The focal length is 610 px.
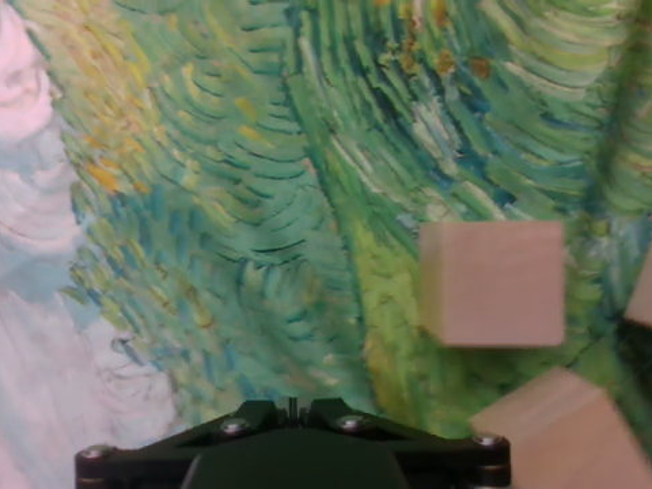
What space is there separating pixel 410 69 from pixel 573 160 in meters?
0.103

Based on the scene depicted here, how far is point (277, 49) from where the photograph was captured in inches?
13.79

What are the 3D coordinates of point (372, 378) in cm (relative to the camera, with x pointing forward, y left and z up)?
(35.3, -2.7, -7.7)

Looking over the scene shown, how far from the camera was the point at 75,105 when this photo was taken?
0.348 m

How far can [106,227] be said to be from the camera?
0.350m

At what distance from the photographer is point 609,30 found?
1.129ft

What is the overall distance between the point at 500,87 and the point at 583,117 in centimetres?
4.8

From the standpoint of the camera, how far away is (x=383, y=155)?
1.146 ft

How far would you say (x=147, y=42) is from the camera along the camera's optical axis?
0.347 meters

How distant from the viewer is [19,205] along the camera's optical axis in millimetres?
349

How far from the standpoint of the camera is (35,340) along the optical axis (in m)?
0.353

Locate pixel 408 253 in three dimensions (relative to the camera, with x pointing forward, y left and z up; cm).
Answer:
(34.8, -4.6, -0.5)

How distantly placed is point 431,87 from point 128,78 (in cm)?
17.3

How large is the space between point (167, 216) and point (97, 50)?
0.103m

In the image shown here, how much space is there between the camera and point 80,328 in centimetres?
35.2

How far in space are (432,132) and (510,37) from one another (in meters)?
0.067

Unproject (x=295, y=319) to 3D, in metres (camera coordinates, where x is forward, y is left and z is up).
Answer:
(0.352, 0.018, -0.043)

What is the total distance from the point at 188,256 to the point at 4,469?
16.7 centimetres
